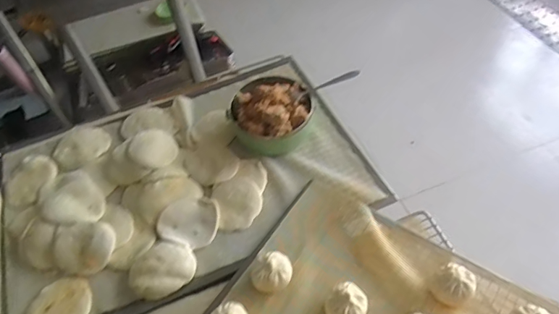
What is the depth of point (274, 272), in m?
0.63
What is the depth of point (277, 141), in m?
0.77
